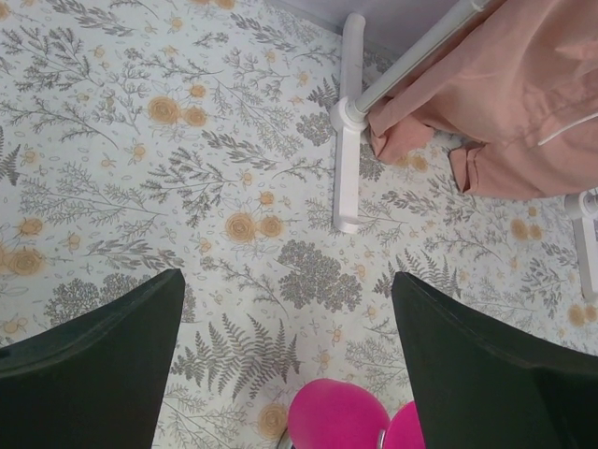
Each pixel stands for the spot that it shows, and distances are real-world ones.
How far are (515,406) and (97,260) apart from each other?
45.9 cm

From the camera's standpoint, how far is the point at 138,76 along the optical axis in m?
0.52

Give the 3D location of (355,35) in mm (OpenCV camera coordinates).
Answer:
(91, -306, 650)

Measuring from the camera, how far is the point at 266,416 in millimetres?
469

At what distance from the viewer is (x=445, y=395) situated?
0.10m

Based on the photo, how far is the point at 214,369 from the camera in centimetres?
46.2

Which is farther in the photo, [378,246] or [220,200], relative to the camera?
[378,246]

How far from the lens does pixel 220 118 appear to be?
54.6 centimetres

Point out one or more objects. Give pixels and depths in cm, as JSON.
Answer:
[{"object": "white pole stand", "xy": [348, 122], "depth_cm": 59.2}]

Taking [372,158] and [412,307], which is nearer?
[412,307]

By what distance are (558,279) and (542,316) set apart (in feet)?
0.28

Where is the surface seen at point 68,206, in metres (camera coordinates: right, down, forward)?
(-0.260, -0.021, 0.448)

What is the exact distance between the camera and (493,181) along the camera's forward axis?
0.68 metres

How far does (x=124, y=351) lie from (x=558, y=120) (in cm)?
62.5

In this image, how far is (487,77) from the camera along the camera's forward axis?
0.44 meters

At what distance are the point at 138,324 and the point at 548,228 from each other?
80.3 centimetres

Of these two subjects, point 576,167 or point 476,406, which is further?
point 576,167

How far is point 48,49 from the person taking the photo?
1.588 feet
